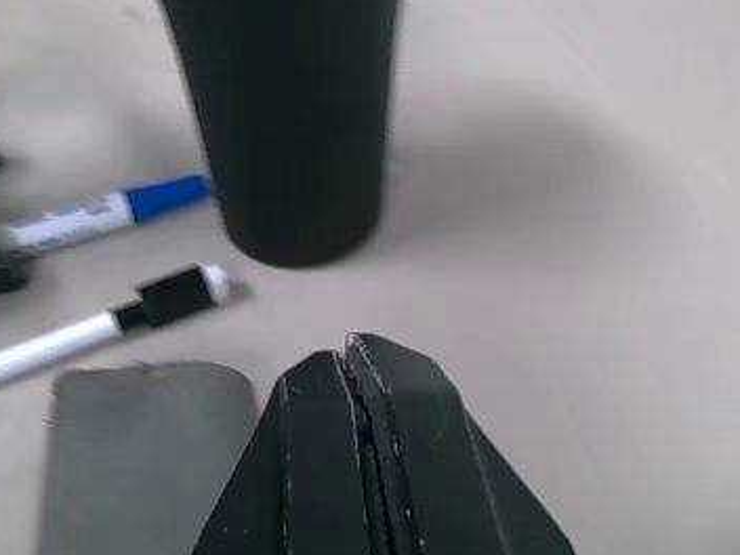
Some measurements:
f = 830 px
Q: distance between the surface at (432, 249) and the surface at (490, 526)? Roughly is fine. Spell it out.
Two hundred twenty-eight millimetres
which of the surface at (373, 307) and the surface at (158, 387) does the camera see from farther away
The surface at (373, 307)
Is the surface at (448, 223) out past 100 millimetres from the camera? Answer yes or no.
Yes
